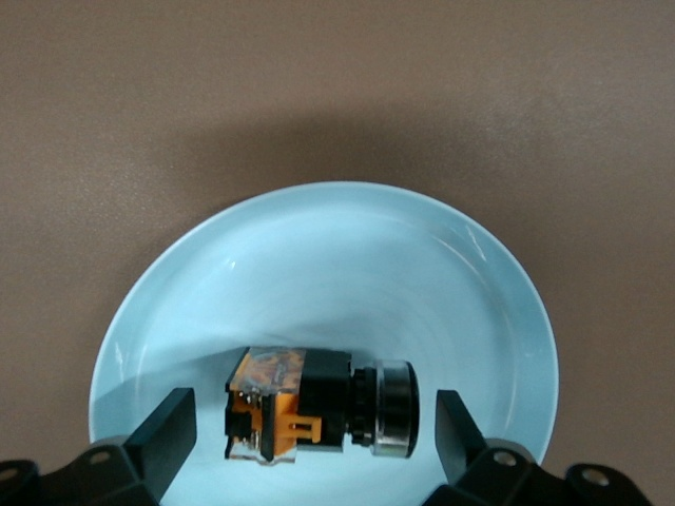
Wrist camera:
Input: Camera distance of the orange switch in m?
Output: 0.139
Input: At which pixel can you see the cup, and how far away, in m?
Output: cup not found
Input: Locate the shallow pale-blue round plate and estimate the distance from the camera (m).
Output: x=316, y=242, 0.159 meters
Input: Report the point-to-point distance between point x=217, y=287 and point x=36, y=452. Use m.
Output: 0.104
